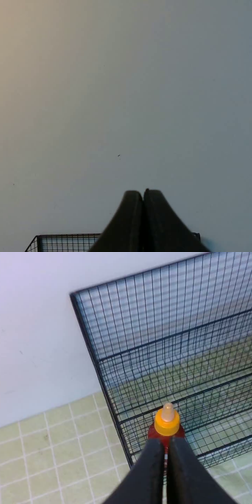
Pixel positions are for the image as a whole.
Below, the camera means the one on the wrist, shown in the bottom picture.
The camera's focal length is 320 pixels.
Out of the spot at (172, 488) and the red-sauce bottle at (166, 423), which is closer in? spot at (172, 488)
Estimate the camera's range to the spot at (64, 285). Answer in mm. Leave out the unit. 397
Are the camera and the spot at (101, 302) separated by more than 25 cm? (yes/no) yes
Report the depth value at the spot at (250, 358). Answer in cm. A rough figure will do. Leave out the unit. 63
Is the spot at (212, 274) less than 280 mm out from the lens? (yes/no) no
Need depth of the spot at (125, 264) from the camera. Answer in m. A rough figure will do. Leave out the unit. 0.40
